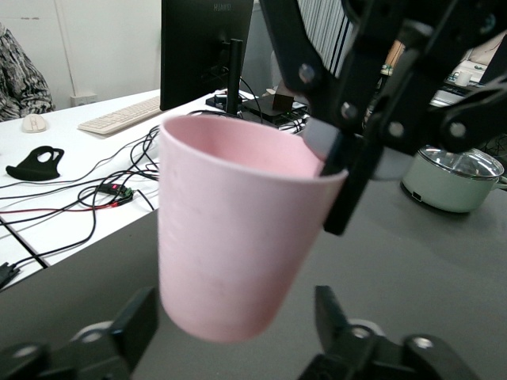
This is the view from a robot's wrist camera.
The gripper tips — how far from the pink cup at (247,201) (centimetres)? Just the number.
8.5
